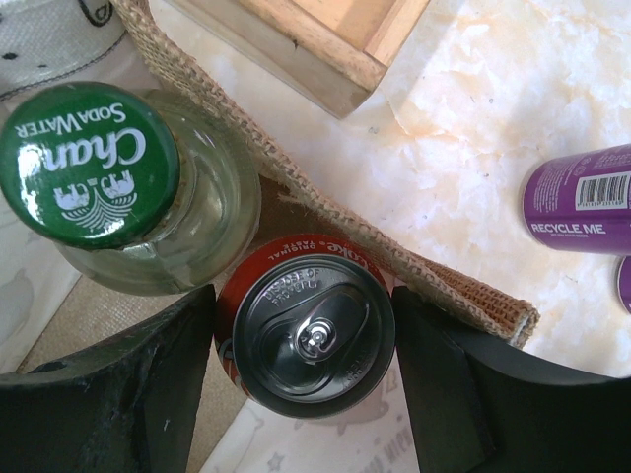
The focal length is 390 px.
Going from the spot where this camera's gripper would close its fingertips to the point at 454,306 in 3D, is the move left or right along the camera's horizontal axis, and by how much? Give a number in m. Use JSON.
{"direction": "right", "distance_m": 0.041}

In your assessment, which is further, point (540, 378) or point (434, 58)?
point (434, 58)

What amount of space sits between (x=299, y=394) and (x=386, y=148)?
0.18 m

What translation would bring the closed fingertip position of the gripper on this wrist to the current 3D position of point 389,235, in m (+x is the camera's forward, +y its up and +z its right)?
(0.102, 0.023, 0.052)

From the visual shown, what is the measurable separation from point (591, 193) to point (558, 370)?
18.6cm

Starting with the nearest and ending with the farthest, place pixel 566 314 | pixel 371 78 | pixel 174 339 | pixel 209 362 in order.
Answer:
pixel 174 339 < pixel 209 362 < pixel 371 78 < pixel 566 314

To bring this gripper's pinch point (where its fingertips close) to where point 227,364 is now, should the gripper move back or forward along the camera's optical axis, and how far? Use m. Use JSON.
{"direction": "back", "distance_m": 0.029}

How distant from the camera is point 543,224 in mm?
250

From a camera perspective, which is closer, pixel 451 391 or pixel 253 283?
pixel 451 391

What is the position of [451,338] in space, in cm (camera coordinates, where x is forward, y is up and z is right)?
(9.1, -2.3, 3.2)

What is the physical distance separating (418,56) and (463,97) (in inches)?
1.62

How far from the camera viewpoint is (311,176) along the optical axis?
0.24 metres

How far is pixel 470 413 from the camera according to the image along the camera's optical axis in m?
0.06

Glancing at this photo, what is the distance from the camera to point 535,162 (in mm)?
273

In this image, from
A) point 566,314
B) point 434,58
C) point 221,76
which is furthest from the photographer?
point 566,314

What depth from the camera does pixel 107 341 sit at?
0.09 meters

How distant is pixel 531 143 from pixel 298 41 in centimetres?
18.6

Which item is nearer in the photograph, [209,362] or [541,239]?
[209,362]

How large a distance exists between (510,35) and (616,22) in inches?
3.61

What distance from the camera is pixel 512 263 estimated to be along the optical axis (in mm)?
272

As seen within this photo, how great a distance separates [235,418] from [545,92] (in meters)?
0.30

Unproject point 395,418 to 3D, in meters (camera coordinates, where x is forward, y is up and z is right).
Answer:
(0.258, -0.120, 0.054)

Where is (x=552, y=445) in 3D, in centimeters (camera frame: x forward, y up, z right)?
(4.8, -2.6, 3.0)

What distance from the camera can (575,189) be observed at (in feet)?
0.73

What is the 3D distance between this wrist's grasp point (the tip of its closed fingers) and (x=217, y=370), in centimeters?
11.0

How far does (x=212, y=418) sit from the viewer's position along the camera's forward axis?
228 mm

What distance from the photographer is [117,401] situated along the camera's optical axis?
0.07 metres
